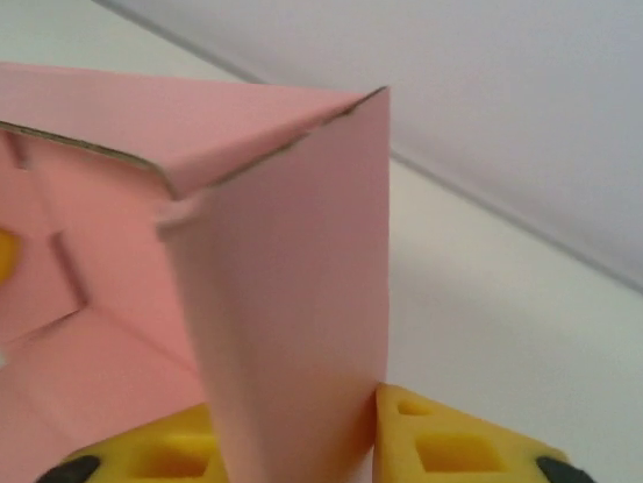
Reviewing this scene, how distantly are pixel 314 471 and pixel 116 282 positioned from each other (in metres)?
0.125

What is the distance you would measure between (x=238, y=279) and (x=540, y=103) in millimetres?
457

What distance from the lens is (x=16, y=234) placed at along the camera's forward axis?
162 mm

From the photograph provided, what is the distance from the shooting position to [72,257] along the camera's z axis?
0.582 ft

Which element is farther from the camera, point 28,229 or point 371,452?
point 28,229

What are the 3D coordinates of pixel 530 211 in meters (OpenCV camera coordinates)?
(0.228, -0.033, 0.495)

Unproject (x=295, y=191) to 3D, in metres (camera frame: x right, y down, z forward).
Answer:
(-0.003, -0.007, 0.061)

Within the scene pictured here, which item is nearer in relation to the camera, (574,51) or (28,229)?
(28,229)

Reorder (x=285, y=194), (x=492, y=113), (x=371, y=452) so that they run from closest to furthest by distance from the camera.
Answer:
(x=285, y=194) < (x=371, y=452) < (x=492, y=113)

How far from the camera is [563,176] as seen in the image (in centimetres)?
46.2

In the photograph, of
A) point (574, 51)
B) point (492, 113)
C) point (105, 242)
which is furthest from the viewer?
point (492, 113)

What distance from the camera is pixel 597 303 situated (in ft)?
1.405

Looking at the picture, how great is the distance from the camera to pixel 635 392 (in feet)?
1.220

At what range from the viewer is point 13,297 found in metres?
0.170

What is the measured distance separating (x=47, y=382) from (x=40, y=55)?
18.40 inches

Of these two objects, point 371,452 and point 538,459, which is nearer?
point 538,459

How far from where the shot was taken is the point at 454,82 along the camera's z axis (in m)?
0.463

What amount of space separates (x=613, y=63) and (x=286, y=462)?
1.447 ft

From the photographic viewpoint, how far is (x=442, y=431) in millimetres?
73

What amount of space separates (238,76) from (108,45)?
0.159 metres

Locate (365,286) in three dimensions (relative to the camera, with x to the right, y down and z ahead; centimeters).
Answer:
(0.8, 0.8, 8.5)

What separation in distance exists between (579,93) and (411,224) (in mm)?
191

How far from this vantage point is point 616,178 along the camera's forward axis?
1.432 feet
